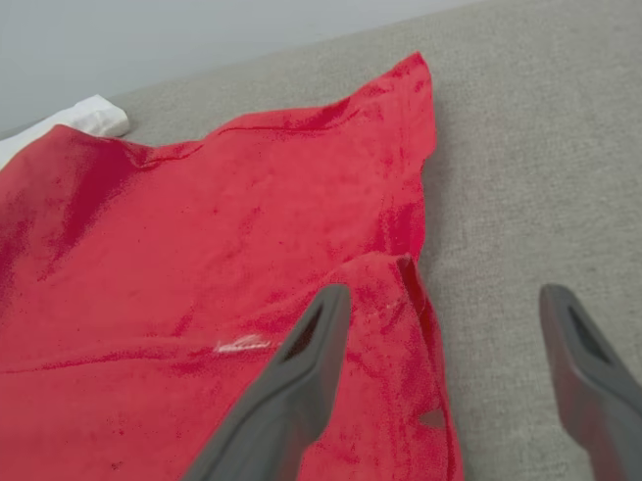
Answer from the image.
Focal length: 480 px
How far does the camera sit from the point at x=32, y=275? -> 272mm
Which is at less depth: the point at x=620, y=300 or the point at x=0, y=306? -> the point at x=620, y=300
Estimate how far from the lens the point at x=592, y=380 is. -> 70mm
